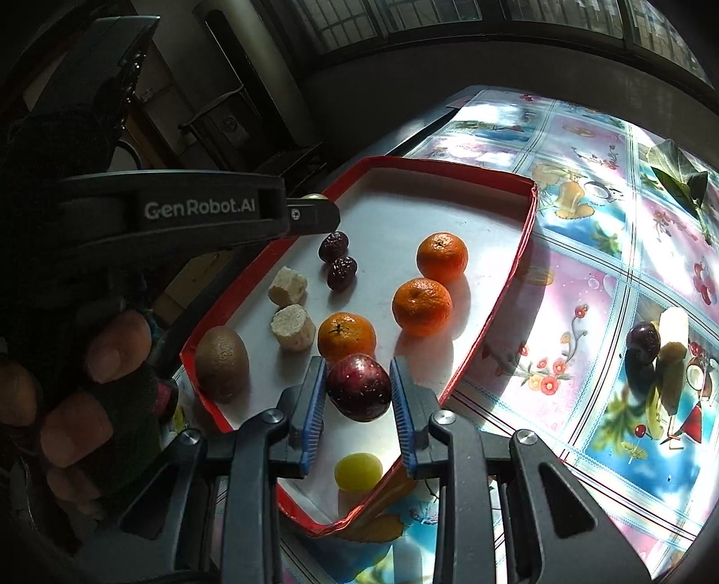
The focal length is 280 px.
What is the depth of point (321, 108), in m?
1.576
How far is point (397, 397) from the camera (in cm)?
9.6
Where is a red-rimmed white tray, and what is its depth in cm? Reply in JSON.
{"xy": [393, 201], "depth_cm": 27.1}
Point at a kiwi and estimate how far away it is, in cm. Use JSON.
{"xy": [220, 356], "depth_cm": 18.0}
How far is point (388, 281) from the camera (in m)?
0.212
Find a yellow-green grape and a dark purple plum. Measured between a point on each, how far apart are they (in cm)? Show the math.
Yellow-green grape: at (358, 473), depth: about 11.9 cm
Dark purple plum: at (358, 384), depth: about 10.3 cm
Gap across the image: about 5.6 cm
Depth gap = 11.9 - 10.3 = 1.6 cm
Straight-line distance = sqrt(gap across the image^2 + depth gap^2) = sqrt(5.6^2 + 1.6^2) = 5.8 cm
